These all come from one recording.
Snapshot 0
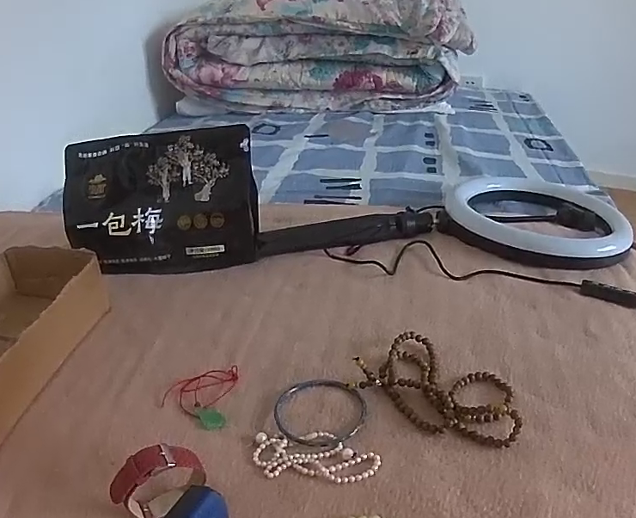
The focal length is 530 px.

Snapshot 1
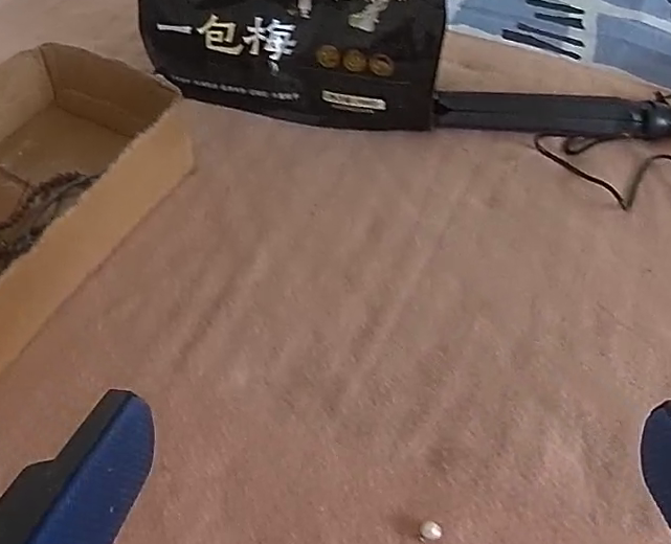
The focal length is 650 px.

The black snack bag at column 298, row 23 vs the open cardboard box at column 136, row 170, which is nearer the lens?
Pretty sure it's the open cardboard box.

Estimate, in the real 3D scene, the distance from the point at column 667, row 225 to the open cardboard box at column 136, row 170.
~35.5 centimeters

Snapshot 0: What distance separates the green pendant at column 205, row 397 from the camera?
41.0 centimeters from the camera.

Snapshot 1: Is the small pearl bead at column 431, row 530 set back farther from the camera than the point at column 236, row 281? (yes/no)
no

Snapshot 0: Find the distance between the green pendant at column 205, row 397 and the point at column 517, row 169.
Approximately 71.4 centimeters.

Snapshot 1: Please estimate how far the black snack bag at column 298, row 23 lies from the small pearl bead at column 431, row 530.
Close to 34.8 centimeters.

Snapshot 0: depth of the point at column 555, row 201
It's 72.5 centimeters away.

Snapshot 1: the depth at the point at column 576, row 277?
Looks like 37.9 centimeters.

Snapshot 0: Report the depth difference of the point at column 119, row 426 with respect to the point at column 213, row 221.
Around -19.5 centimeters, I think.

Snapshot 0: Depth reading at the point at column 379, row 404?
Maybe 39.0 centimeters.

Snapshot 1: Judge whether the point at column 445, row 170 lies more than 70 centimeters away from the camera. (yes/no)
no

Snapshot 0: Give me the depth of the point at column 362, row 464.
The point at column 362, row 464 sits about 34.1 centimeters away.

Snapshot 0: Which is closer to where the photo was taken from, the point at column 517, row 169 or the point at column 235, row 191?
Going with the point at column 235, row 191.

